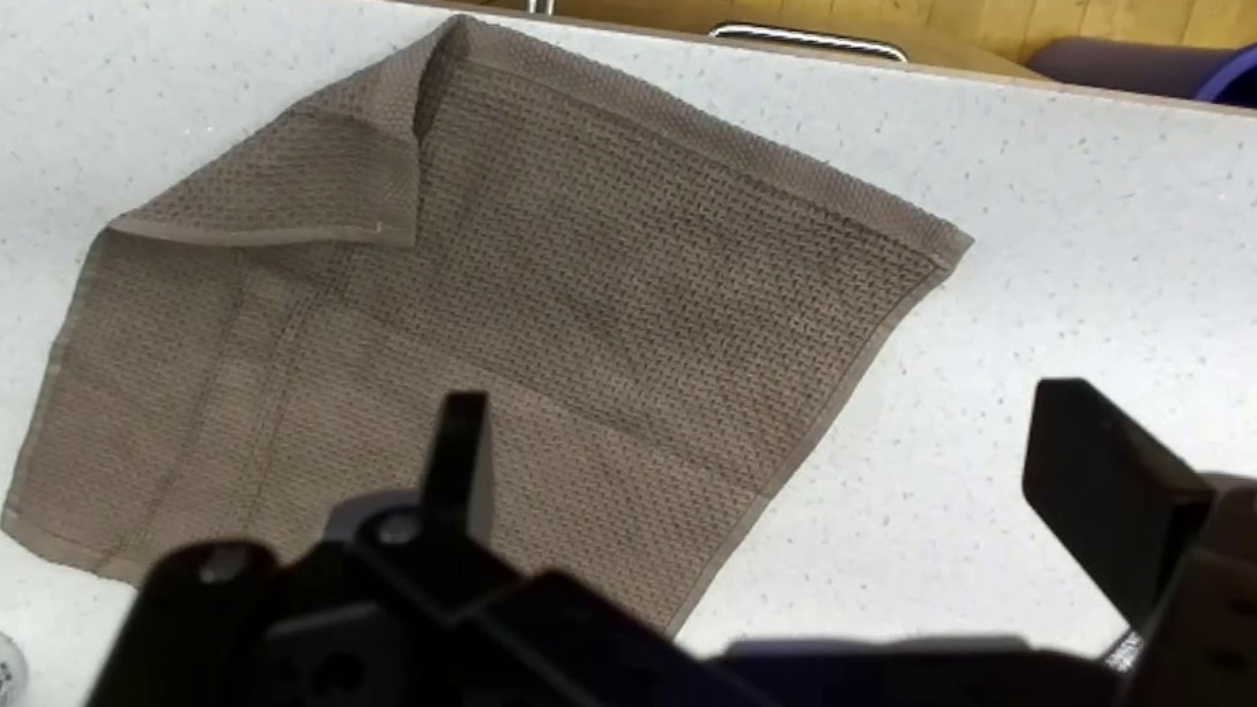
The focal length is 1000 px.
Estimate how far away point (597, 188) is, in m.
0.43
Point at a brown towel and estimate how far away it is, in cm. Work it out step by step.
Position in the image: (493, 226)
Edge pixels: (109, 229), (779, 485)
Apparent size = sqrt((779 - 109)^2 + (485 - 229)^2) = 717 px
Physical size ≈ 33.4 cm
Distance = focal length * physical size / apparent size = 1000 * 33.4 / 717 = 46.6 cm
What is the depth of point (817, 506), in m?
0.48
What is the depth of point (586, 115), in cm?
42.1
